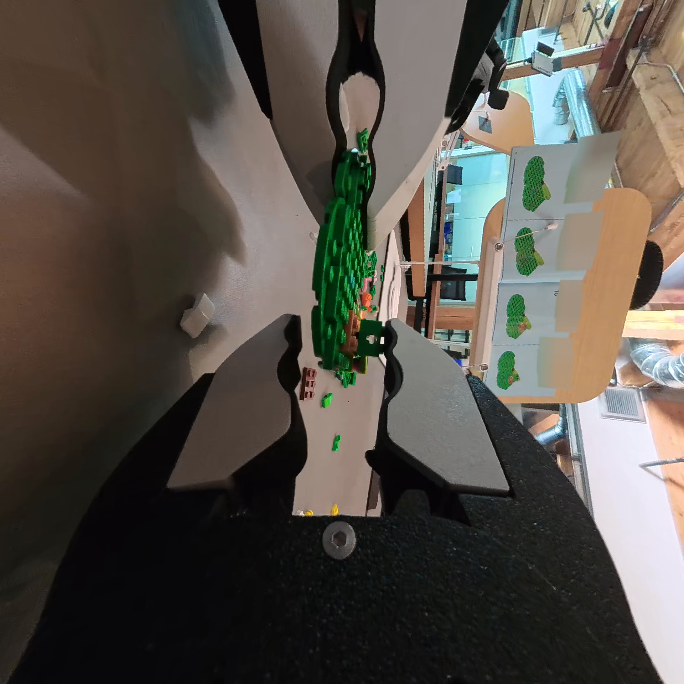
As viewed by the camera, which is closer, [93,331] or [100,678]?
[100,678]

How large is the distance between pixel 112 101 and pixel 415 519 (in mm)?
132

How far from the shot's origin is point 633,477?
2.99 m

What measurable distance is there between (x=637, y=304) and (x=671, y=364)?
1.26 m

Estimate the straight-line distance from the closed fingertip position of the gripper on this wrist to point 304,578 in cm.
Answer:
10.9

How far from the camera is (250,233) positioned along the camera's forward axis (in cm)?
14.5

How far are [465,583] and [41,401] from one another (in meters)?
0.10

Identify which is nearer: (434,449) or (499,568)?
(499,568)

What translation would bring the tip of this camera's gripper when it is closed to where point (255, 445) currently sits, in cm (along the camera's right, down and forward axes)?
(-2.1, 3.5, -7.4)

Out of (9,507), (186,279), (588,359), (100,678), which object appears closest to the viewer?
(100,678)

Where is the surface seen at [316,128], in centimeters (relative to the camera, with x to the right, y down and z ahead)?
(-0.9, -7.7, 10.4)

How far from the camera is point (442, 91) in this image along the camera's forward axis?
0.09m

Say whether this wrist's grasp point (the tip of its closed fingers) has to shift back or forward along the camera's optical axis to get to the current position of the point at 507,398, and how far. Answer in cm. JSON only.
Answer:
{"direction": "forward", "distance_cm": 36.7}

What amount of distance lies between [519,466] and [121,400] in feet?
0.37

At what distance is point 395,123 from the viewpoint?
0.10 meters

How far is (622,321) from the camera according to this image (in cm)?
46.2

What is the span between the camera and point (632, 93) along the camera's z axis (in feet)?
14.55

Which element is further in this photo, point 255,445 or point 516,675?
point 255,445

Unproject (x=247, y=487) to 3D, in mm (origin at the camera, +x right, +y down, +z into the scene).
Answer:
(-21, 32, 63)

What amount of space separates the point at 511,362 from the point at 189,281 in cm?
51.5

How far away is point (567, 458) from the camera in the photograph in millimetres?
3539

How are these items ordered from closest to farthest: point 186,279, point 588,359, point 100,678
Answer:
point 100,678 < point 186,279 < point 588,359

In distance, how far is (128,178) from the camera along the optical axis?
0.288 ft

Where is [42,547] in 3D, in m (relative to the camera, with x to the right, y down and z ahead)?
(-0.077, 0.053, 0.074)

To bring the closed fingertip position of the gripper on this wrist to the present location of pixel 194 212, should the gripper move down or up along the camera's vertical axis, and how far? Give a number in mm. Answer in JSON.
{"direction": "up", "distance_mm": 40}

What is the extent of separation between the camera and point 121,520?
55 millimetres

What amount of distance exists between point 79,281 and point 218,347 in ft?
0.18
